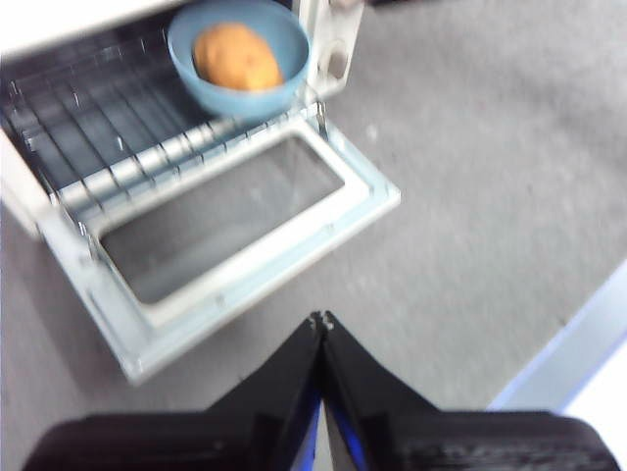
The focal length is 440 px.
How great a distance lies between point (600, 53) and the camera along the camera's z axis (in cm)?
68.6

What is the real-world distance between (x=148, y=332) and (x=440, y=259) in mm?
294

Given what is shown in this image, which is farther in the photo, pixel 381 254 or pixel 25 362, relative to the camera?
pixel 381 254

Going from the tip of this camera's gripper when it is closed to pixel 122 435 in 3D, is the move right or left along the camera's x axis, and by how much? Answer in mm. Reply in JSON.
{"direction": "left", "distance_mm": 25}

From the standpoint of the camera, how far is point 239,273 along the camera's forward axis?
39.5cm

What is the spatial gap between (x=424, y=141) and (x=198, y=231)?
29.3cm

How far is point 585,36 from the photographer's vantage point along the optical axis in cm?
70.3

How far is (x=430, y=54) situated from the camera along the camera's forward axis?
633 millimetres

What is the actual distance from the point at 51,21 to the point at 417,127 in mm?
407

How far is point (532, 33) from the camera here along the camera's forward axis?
688mm

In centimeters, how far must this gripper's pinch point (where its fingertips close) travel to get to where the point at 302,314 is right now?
30.2

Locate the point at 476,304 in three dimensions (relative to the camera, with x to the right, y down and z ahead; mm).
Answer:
(157, 69, 449)

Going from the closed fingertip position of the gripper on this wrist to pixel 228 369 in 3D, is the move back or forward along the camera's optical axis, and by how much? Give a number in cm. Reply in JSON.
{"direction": "forward", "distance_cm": 26.5}

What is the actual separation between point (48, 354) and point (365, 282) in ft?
0.943

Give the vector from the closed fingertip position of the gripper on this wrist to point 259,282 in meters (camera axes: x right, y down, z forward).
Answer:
(-0.055, 0.011, 0.265)

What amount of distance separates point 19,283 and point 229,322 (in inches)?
7.49

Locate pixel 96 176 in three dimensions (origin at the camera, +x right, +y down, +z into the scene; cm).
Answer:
(-19.9, -5.3, 39.7)

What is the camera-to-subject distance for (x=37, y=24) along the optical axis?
10.69 inches

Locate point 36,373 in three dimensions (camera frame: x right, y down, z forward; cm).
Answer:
(-23.3, 11.3, 36.6)

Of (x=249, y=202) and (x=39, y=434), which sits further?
(x=249, y=202)

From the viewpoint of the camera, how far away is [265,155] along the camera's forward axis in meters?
0.509

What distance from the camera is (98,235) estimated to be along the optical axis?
0.432m

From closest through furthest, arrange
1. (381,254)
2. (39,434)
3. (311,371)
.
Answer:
(311,371)
(39,434)
(381,254)

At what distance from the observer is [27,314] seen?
388 mm

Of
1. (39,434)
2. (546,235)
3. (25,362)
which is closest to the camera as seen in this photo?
(39,434)

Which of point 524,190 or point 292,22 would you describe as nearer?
point 292,22

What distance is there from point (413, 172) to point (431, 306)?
0.547ft
